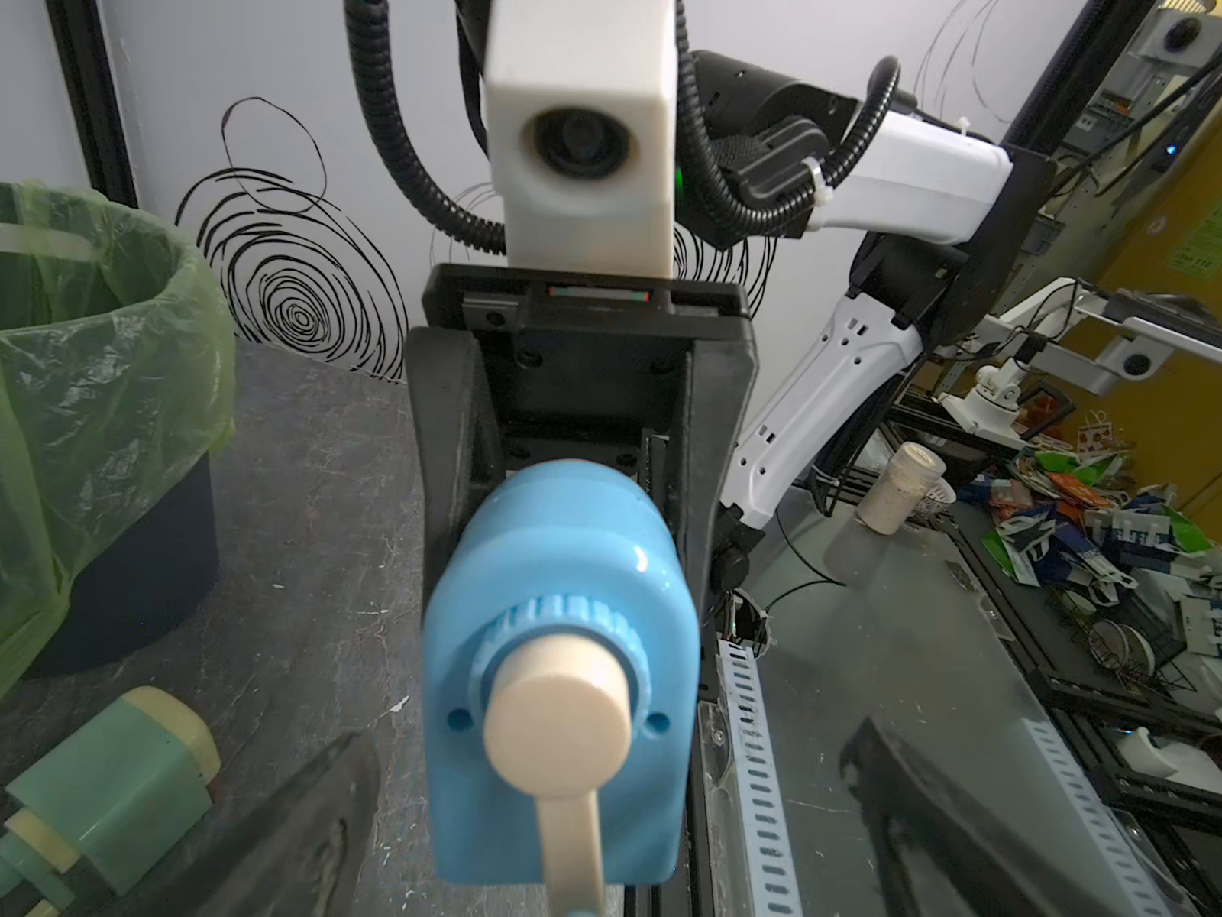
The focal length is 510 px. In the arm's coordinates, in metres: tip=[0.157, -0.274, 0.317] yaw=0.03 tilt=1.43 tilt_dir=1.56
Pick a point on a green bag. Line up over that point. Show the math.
Green bag: pixel (59, 332)
Spot straight below the gripper: (613, 753)
Error right in the image ≈ -0.246 m
Error up in the image ≈ 0.175 m
Image right, in the arm's axes = (cos(yaw), sin(yaw)) = (cos(0.03), sin(0.03)) = (1.000, 0.030)
Image up, in the arm's axes = (-sin(yaw), cos(yaw)) = (-0.030, 1.000)
Move = error right · image right + error up · image up = -0.246 · (1.000, 0.030) + 0.175 · (-0.030, 1.000) = (-0.251, 0.168) m
Goal = tip + move = (0.157, -0.274) + (-0.251, 0.168) = (-0.094, -0.106) m
Length of the move = √((-0.251)² + 0.168²) = 0.302 m
Lined up before moving (within 0.02 m)? 0.302 ≥ 0.02, so no
